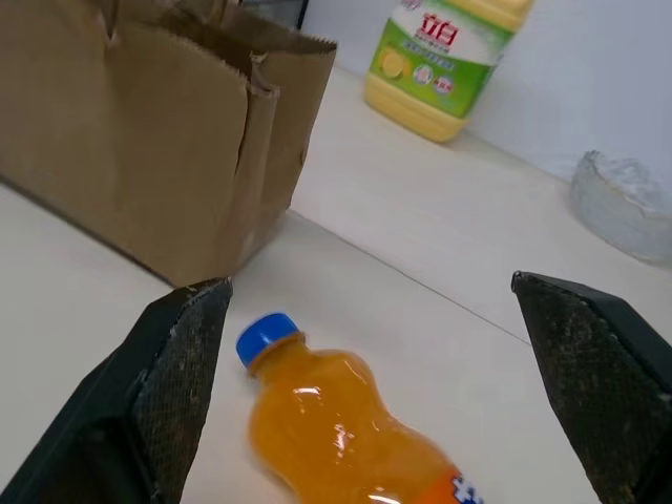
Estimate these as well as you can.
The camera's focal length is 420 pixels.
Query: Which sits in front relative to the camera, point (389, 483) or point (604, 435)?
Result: Point (604, 435).
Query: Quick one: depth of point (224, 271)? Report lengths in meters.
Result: 0.21 m.
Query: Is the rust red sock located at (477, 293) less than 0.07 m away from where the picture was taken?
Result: Not in frame.
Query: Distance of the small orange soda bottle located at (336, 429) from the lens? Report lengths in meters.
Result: 0.15 m.
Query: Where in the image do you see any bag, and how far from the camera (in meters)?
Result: (158, 135), 0.17 m
